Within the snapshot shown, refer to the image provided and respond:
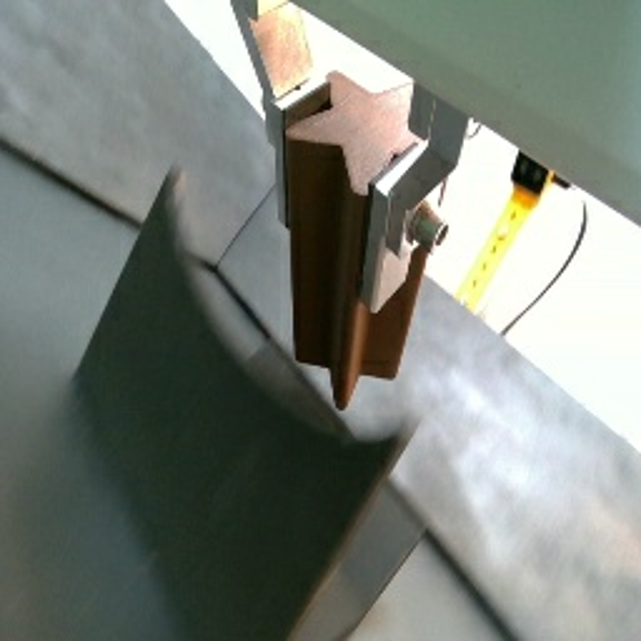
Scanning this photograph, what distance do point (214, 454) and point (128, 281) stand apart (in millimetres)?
70

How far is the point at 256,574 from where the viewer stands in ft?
0.338

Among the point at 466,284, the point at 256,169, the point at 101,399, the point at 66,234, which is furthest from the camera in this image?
the point at 256,169

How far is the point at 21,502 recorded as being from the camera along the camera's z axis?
0.351 ft

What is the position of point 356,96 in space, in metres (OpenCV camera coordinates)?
(0.015, -0.059, 0.136)

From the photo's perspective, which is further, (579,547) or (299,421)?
(579,547)

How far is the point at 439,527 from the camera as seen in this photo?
0.290 metres

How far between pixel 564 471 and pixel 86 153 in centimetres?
45.1

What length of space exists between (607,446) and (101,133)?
49.3cm

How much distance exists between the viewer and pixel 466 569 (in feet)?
0.902

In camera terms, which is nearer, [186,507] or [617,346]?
[186,507]

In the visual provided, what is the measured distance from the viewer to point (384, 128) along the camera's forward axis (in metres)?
0.125

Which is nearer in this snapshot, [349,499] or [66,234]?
[349,499]

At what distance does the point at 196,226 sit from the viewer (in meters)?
0.435

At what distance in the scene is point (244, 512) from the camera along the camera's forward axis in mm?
108

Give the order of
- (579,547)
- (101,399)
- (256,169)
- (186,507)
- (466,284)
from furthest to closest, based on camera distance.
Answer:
(256,169) > (466,284) > (579,547) > (101,399) > (186,507)

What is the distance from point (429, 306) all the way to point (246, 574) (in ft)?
1.200

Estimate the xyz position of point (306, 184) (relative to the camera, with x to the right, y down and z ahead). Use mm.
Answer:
(-2, -34, 127)

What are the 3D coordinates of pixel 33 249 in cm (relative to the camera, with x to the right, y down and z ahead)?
(-15.2, -3.0, 21.2)

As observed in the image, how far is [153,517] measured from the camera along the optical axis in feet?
0.414

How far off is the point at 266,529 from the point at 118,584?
0.044 m

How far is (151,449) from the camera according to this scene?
0.132 m

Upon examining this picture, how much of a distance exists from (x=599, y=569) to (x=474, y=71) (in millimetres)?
321
